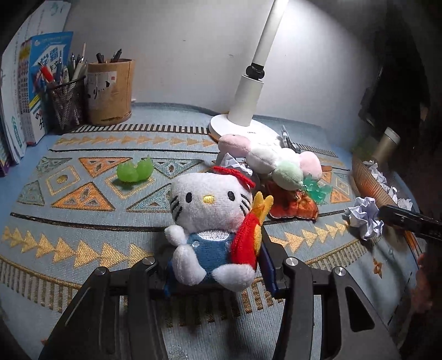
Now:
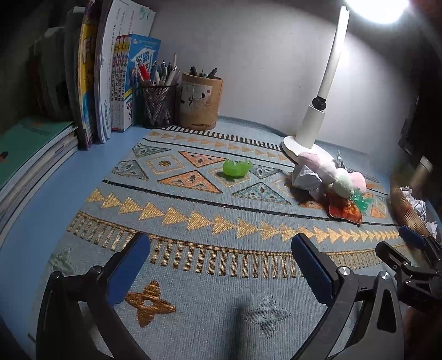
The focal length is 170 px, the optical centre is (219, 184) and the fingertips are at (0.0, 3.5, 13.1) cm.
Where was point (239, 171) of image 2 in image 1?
[136, 175]
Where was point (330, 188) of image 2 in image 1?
[270, 178]
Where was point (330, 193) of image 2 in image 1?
[270, 185]
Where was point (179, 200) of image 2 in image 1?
[69, 228]
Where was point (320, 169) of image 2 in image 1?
[250, 155]
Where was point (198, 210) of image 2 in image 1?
[85, 239]
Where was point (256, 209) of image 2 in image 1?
[155, 227]
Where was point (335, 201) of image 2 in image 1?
[278, 196]
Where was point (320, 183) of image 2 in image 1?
[251, 175]
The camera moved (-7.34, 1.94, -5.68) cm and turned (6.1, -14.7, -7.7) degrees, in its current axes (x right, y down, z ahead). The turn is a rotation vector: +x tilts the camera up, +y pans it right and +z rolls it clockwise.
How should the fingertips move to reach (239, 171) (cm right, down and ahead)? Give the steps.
Same point in image 1: (136, 175)
Lens distortion: too large to triangulate
Depth ≈ 24.7 cm
Right of the camera = (x - centre x) * depth / focal length = (239 - 219) * 24.7 / 170 = 2.9 cm
Down from the camera = (y - centre y) * depth / focal length = (171 - 184) * 24.7 / 170 = -1.9 cm
From the fingertips = (right, down, depth) - fingertips = (2.9, -1.9, 24.7) - (0.0, 3.5, 13.1) = (2.9, -5.4, 11.6) cm
Between the fingers? no
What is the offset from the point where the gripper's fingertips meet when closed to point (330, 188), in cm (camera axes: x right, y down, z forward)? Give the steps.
Same point in image 1: (270, 178)
Lens distortion: significant, but it mostly cancels in the depth
With the camera's turn undone = (270, 178) rotated by (-6.1, 14.7, 7.7) degrees = (322, 208)
Disparity in y = 208 - 188 = 20 px
Pixels from centre = 208 - 184 = 24 px
Depth = (focal length * move down - pixels from centre * move ahead) / disparity = (170 * 1.94 - 24 * (-5.68)) / 20 = (329.8 - (-136.32)) / 20 = 466.12 / 20 = 23.3 cm
Right of the camera ≈ 18.1 cm
Down from the camera ≈ 0.6 cm
From the fingertips = (right, down, depth) - fingertips = (18.1, 0.6, 23.3) - (0.0, 3.5, 13.1) = (18.1, -2.9, 10.2) cm
Between the fingers? no
